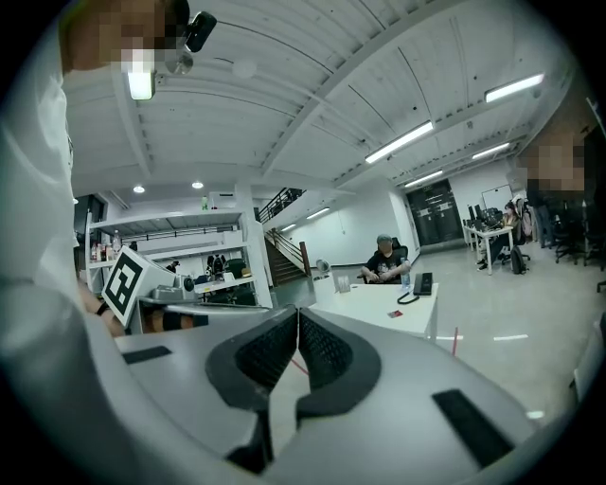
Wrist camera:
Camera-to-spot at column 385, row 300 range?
2.7ft
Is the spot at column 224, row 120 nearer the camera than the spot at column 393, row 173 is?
Yes
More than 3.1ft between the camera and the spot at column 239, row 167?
Yes
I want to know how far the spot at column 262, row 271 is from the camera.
7.0ft
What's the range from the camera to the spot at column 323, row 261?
3.6ft
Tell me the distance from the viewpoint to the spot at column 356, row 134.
6.6ft
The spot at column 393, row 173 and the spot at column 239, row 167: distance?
13.9ft
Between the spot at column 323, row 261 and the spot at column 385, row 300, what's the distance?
1.7ft
